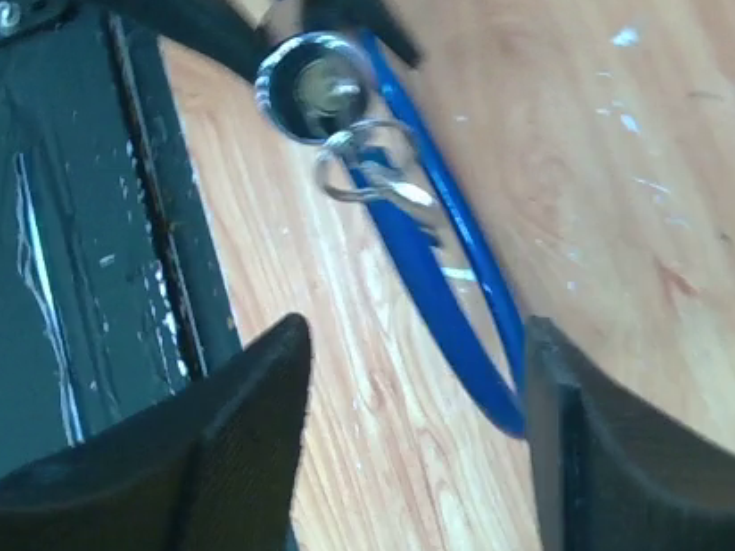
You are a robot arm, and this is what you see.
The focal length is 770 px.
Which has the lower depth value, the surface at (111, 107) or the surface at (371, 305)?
The surface at (371, 305) is closer to the camera.
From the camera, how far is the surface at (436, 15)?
Depth: 0.373 meters.
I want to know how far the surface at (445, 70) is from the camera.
Close to 0.369 meters.
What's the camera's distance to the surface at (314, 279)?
Estimated at 0.379 meters.
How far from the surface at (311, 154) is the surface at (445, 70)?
0.078 meters or so.
